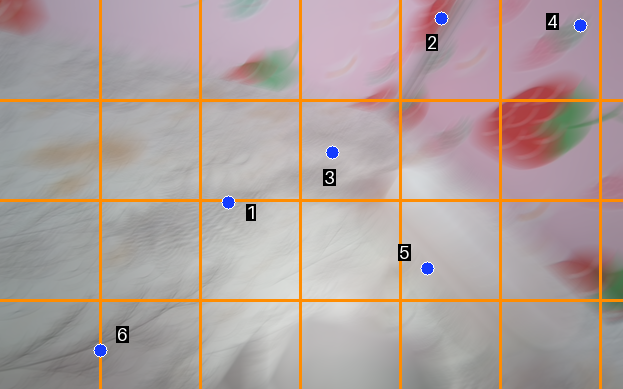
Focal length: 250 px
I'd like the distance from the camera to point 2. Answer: 742 millimetres
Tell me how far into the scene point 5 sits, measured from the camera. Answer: 303 millimetres
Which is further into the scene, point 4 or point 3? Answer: point 4
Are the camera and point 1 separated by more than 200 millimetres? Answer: yes
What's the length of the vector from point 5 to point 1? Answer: 244 millimetres
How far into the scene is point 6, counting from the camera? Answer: 151 millimetres
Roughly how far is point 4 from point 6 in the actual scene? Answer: 893 millimetres
